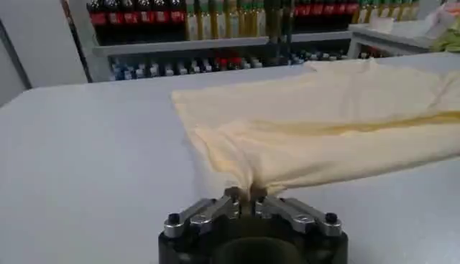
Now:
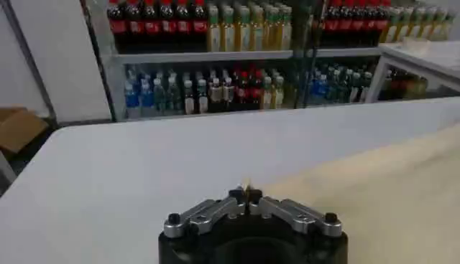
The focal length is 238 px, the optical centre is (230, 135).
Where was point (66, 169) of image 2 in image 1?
[34, 114]
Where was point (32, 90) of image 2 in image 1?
[20, 91]
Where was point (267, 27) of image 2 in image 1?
[242, 15]
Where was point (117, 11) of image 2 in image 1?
[96, 4]
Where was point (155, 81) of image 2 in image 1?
[137, 71]
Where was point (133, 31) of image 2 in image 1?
[112, 22]
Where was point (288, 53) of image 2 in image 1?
[264, 39]
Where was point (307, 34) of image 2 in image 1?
[280, 20]
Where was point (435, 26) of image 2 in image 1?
[403, 9]
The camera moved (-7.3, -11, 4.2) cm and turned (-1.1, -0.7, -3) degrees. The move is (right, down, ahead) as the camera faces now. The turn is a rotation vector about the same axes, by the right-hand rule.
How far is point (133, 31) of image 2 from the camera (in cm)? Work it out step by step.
In image 1: (112, 22)
Lens distortion: small
Corrected for the turn = (112, 22) rotated by (1.1, 0.7, 3) degrees = (121, 11)
Shift in y = 11 - 31 = -20 px
Pixels from centre = 11 - 135 = -124 px
Depth = (focal length × move down - pixels from centre × move ahead) / shift = (238 × (-11) - (-124) × 4.2) / (-20) = (-2618 - (-520.8)) / (-20) = -2097.2 / (-20) = 104.9 cm
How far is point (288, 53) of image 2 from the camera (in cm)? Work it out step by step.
In image 1: (264, 39)
Lens distortion: small
Corrected for the turn = (264, 39) rotated by (1.1, 0.7, 3) degrees = (272, 35)
Shift in y = 35 - 53 = -18 px
Pixels from centre = 35 - 135 = -100 px
Depth = (focal length × move down - pixels from centre × move ahead) / shift = (238 × (-11) - (-100) × 4.2) / (-18) = (-2618 - (-420)) / (-18) = -2198 / (-18) = 122.1 cm
